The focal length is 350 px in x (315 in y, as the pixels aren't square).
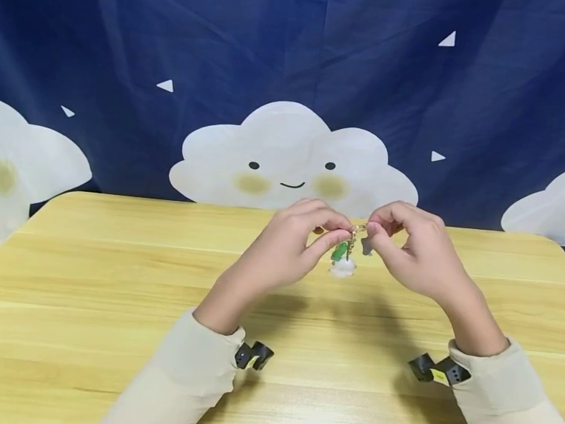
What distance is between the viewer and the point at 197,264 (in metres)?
0.590

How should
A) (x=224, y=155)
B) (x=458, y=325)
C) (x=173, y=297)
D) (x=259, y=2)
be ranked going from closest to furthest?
(x=458, y=325) < (x=259, y=2) < (x=173, y=297) < (x=224, y=155)

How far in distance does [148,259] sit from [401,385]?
43.6 cm

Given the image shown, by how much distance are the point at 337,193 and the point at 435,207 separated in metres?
0.192

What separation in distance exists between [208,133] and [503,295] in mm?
564

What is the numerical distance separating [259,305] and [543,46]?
553 mm

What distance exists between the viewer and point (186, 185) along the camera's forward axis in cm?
66.9

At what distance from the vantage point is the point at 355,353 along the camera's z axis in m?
0.469

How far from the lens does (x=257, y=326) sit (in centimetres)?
51.0

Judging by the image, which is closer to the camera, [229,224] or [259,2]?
[259,2]

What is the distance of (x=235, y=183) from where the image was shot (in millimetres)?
647

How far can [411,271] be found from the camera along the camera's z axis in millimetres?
337

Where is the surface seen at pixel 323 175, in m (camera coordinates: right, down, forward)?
(0.074, -0.073, 0.620)

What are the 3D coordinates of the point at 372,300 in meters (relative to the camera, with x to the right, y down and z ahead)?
(0.142, 0.154, 0.540)

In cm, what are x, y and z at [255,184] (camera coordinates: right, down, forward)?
(-4.9, -5.7, 64.5)

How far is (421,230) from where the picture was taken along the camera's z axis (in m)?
0.331

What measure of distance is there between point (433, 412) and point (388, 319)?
13.8cm

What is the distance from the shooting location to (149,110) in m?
0.559

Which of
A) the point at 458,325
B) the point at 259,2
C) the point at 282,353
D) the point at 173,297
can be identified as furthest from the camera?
the point at 173,297

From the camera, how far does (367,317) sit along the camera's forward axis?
516 mm

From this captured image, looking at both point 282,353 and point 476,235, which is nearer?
point 282,353

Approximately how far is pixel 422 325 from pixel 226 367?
304mm

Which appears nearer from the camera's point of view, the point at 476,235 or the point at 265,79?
the point at 265,79
